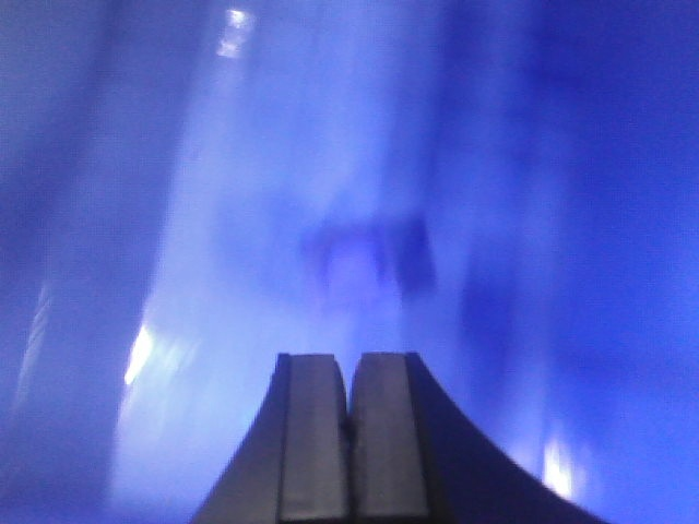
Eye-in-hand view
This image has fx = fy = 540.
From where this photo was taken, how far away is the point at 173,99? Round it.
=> The depth is 34 centimeters.
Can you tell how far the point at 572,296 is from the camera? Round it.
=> Around 33 centimeters.
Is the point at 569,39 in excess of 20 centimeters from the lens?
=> Yes.
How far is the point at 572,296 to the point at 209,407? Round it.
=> Around 22 centimeters, point to point.
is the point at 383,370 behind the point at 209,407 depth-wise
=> No.
